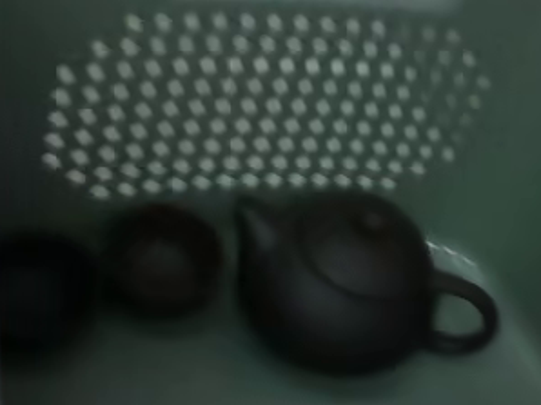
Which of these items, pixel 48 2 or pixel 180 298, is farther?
pixel 180 298

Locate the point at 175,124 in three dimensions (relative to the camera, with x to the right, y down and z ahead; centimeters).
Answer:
(-3.5, -2.9, 40.6)

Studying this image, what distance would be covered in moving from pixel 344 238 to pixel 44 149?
11.1 cm

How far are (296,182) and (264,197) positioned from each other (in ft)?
0.05

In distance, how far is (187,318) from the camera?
0.43m

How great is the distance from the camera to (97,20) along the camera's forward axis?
1.183 feet

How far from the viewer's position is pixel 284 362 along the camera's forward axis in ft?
1.40

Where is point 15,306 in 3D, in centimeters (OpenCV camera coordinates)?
(-8.9, 3.6, 39.8)

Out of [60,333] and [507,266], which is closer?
[60,333]

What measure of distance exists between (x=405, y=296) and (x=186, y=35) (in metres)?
0.12

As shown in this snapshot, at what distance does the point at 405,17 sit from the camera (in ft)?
1.29

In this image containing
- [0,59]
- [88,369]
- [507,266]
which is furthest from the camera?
[507,266]

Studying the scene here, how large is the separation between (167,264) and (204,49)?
0.294 ft

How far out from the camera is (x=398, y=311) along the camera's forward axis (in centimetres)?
40.6

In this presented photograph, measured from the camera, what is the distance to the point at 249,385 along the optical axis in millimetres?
417

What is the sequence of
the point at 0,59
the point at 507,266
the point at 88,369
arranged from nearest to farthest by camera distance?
1. the point at 0,59
2. the point at 88,369
3. the point at 507,266

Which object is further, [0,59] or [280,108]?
[280,108]

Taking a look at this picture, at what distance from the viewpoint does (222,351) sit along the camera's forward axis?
42.5cm

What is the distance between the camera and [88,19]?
35.9cm

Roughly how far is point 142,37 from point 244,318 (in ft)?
0.41

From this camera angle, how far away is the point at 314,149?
0.43m

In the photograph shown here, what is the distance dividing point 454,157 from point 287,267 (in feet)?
0.30

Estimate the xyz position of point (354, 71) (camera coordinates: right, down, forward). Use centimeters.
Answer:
(3.1, -4.9, 40.8)
